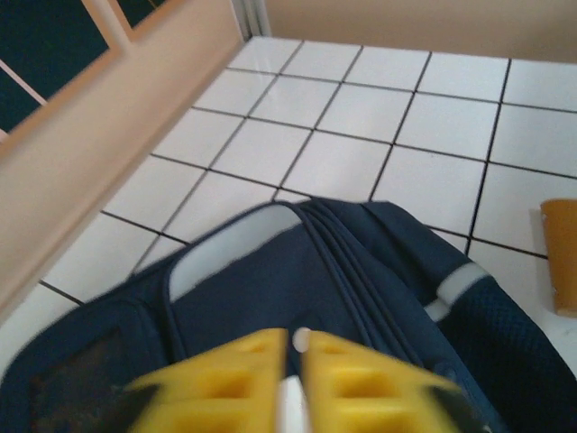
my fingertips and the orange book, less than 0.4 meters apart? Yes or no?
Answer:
Yes
